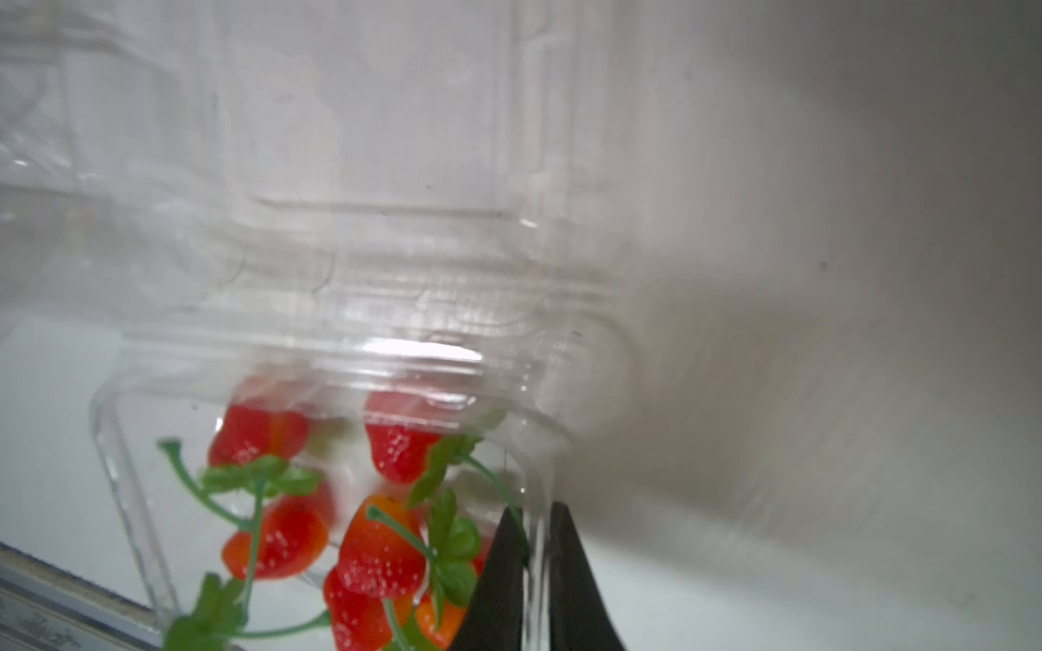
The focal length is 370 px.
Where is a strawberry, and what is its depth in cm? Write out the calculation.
Position in the image: (381, 566)
Opposite edges: (345, 535), (425, 563)
Apparent size = √((425 - 345)² + (563 - 535)²) = 85 px
Actual size ≈ 2.3 cm
Depth = focal length · actual size / apparent size = 370 · 2.3 / 85 = 10.0 cm
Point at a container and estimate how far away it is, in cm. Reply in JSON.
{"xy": [349, 234], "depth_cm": 8.7}
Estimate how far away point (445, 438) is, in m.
0.09
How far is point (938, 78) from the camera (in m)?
0.07
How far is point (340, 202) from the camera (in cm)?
8.5
